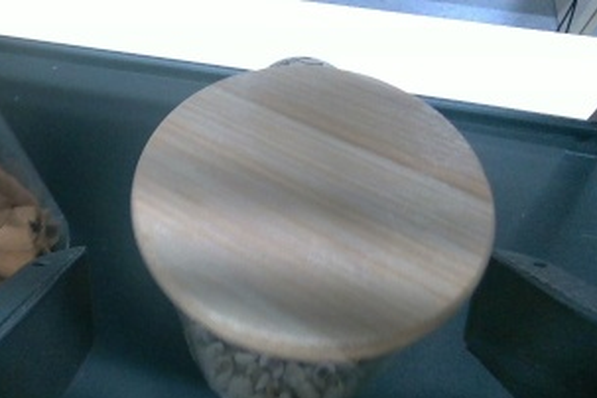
Q: Tell me the distance from the viewpoint to the round wooden lid. In cm, please.
A: The distance from the camera to the round wooden lid is 7.6 cm.
Q: Would you mind estimating how wide the round wooden lid is? In cm, please.
A: The real width of the round wooden lid is roughly 6.4 cm.
